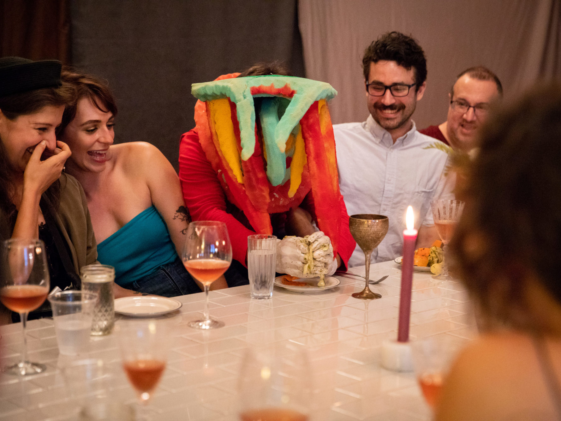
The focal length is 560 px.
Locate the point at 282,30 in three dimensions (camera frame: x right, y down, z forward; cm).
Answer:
(1, -118, 370)

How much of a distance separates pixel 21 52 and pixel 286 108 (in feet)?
6.05

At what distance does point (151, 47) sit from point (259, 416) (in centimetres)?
307

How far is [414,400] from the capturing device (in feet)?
3.21

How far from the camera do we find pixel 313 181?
6.53 feet

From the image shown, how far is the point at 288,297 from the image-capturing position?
63.7 inches

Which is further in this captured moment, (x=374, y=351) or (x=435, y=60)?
(x=435, y=60)

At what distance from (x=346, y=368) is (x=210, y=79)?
274 cm

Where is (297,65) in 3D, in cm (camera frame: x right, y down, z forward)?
(12, -100, 389)

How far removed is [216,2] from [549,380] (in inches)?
133

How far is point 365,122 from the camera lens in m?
3.03

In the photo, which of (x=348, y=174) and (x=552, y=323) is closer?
(x=552, y=323)

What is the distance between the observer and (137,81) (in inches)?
133

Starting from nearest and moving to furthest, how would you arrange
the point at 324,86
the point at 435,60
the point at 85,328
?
1. the point at 85,328
2. the point at 324,86
3. the point at 435,60

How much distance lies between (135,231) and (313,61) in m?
2.14

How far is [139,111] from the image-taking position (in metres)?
3.41

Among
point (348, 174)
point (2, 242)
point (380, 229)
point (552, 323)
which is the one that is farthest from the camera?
point (348, 174)

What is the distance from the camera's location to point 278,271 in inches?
65.3

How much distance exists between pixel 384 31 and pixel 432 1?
1.41 ft

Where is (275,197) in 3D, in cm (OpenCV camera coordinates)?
(-2, -5, 207)

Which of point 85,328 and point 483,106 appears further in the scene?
point 483,106

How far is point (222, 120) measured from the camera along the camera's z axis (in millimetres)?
1934

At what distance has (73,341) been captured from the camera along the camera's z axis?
1.15m
